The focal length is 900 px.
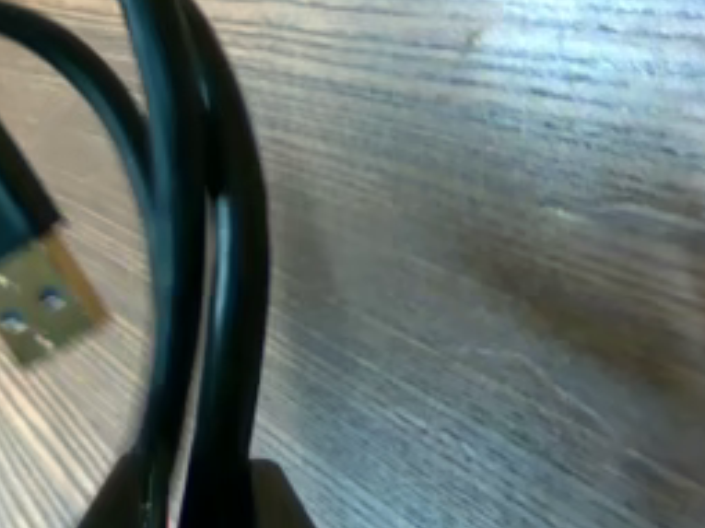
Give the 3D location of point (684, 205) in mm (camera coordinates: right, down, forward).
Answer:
(47, -9, 139)

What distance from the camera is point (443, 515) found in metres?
0.172

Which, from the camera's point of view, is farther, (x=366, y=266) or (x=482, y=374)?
(x=366, y=266)

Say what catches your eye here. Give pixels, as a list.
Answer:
- looped cables [217,175]
- gold-tipped plug [31,299]

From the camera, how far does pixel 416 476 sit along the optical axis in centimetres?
17.7

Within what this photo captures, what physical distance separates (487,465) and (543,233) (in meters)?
0.042

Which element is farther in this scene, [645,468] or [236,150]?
[645,468]

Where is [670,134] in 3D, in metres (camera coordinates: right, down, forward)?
(0.046, -0.020, 0.141)

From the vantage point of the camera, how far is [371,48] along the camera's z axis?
0.186 metres

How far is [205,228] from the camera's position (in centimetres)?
9.5

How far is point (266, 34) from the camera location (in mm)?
213

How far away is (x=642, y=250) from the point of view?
14.4 cm

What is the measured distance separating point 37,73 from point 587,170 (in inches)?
9.07

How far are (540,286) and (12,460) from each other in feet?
0.765

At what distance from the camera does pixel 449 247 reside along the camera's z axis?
0.562ft

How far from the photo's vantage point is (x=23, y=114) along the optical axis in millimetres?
323

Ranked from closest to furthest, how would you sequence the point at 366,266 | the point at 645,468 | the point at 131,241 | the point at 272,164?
1. the point at 645,468
2. the point at 366,266
3. the point at 272,164
4. the point at 131,241
